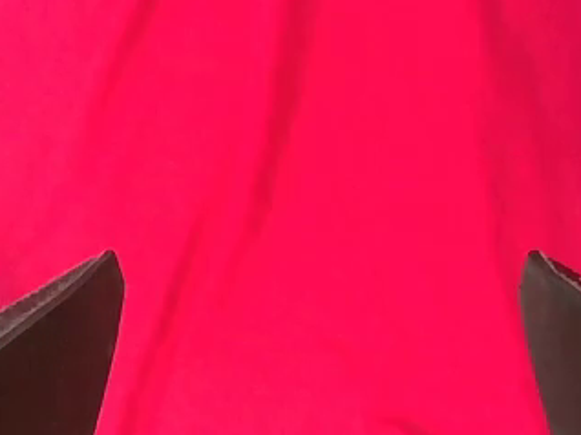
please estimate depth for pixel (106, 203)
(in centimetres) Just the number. 36.1
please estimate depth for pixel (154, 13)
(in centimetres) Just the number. 32.6
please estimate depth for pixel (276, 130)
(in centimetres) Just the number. 30.1
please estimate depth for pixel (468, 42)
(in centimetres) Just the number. 25.1
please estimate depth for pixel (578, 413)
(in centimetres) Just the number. 11.7
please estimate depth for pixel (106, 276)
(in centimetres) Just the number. 14.3
